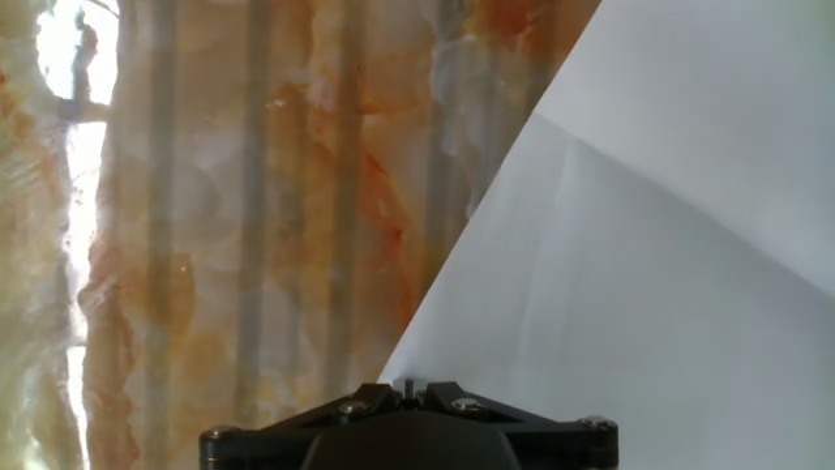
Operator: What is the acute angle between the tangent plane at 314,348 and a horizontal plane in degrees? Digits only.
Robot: 0
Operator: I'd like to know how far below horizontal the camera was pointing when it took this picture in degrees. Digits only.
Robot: 84
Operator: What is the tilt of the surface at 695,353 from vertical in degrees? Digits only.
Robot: 89
